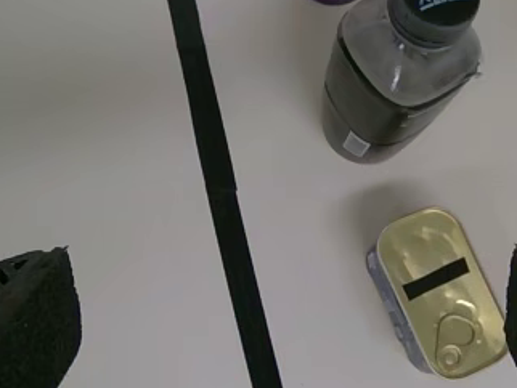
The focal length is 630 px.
For the tin at (442, 299), the width is 0.06 metres.
Along its longest axis, the tin at (442, 299) measures 0.10 metres.
